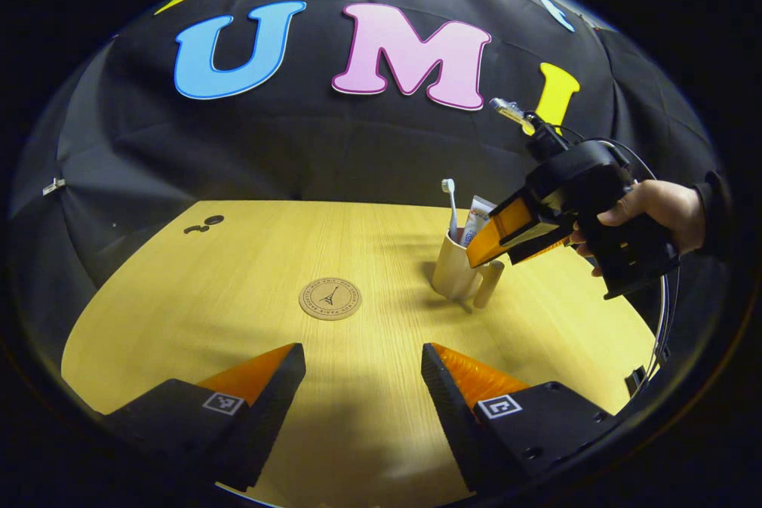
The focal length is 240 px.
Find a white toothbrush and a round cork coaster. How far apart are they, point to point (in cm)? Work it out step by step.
White toothbrush: at (450, 184), depth ≈ 33.2 cm
Round cork coaster: at (329, 299), depth ≈ 33.2 cm
Offset in the image plane ≈ 25.8 cm
Depth offset = 33.2 − 33.2 = 0.0 cm
Total distance = √(offset in the image plane² + depth offset²) = √(25.8² + 0.0²) = 25.8 cm
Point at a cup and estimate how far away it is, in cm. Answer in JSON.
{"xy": [460, 280], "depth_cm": 33.0}
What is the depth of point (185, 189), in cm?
52.3
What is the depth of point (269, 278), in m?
0.362
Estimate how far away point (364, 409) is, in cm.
19.3
